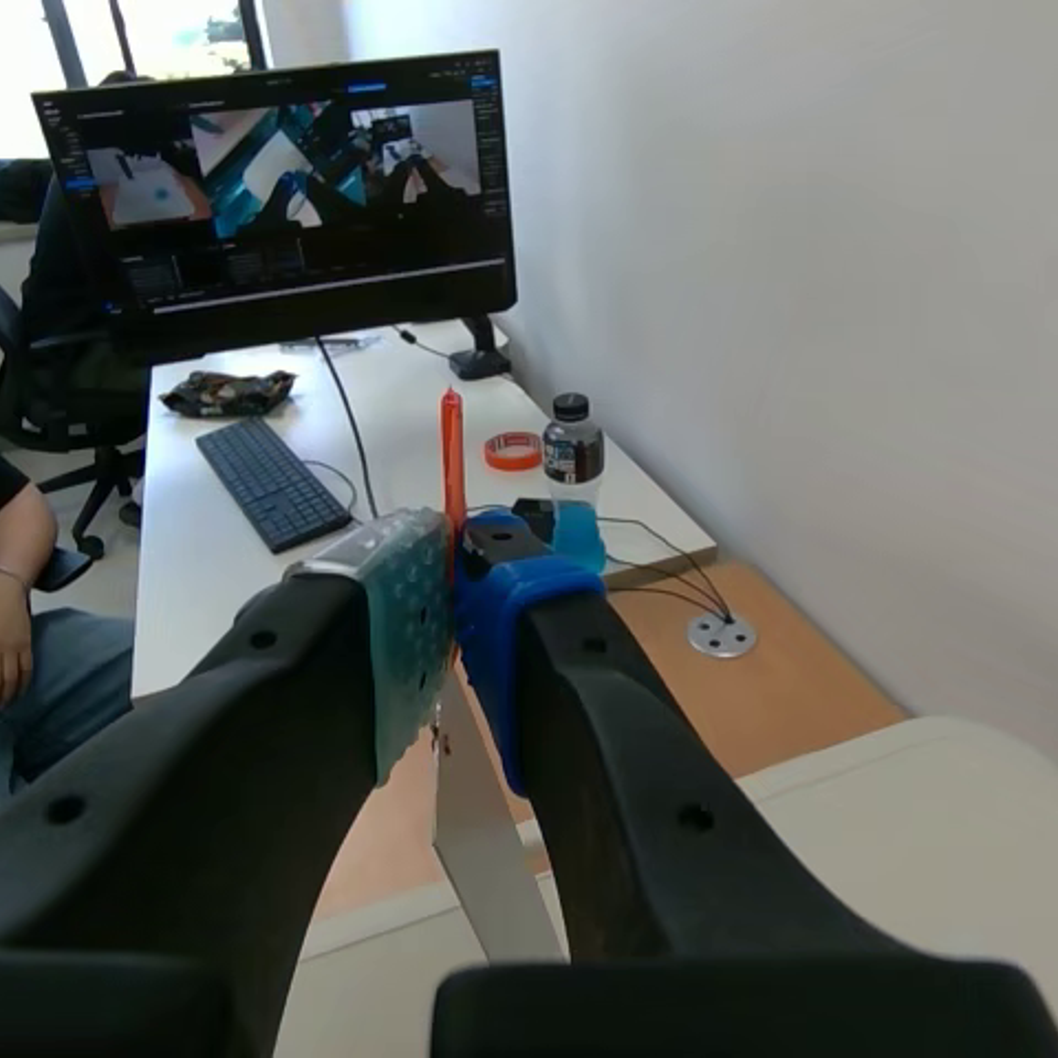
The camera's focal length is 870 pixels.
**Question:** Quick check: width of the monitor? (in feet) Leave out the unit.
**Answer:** 1.2

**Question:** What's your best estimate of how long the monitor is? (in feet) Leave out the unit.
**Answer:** 2.0

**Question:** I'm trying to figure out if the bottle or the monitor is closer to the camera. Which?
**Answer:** bottle

